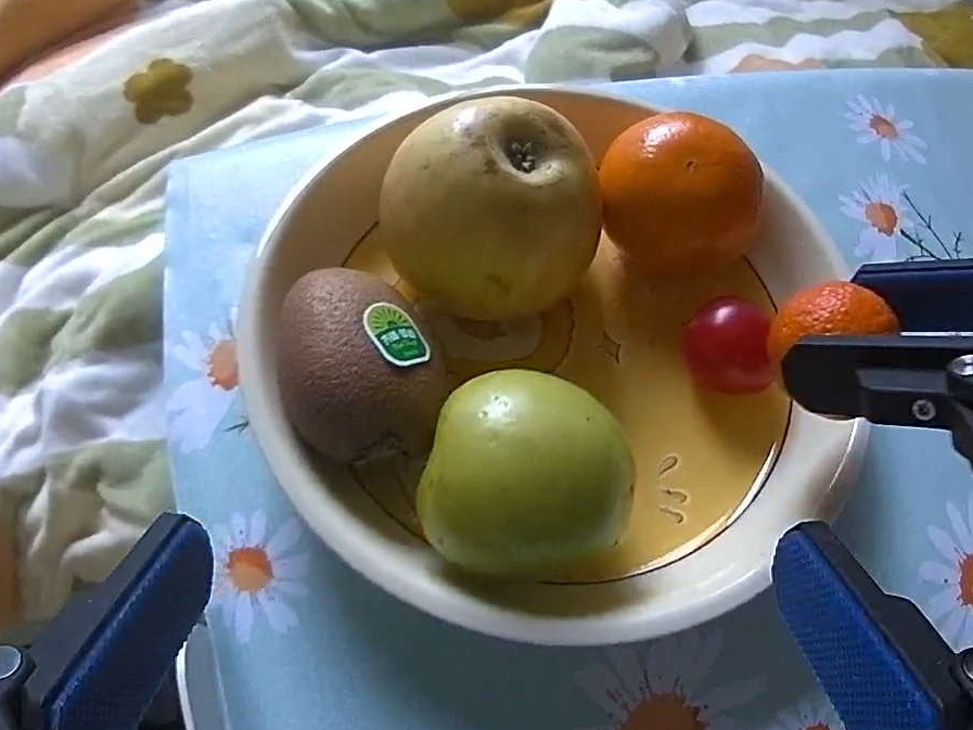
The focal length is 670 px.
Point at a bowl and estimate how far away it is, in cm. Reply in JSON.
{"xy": [731, 472], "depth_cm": 19.9}
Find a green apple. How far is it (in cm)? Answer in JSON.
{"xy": [527, 482], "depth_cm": 14.6}
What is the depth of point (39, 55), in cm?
53.7
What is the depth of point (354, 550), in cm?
15.4
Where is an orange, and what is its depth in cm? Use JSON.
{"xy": [683, 188], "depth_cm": 20.1}
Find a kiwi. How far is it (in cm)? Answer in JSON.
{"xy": [365, 379], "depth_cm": 16.9}
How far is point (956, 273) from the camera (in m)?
0.137
